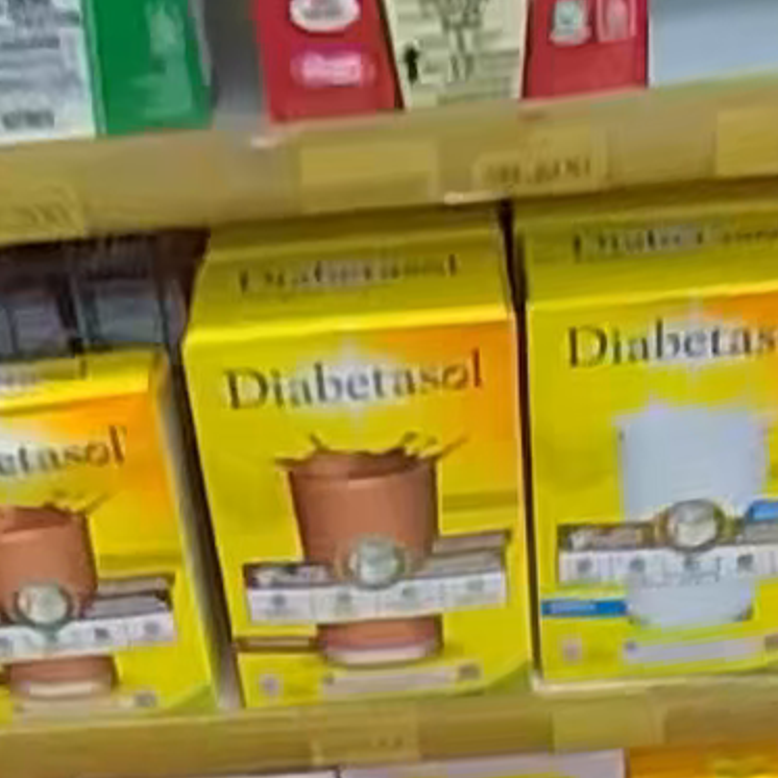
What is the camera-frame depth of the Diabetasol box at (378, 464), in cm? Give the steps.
Opposite edges: (343, 225), (343, 699)
True size across the view ≈ 21.5 cm
Size in the image = 699 - 225 = 474 px
Focal length ≈ 1560 px
Depth = focal length * true size / size in the image = 1560 * 21.5 / 474 = 70.8 cm
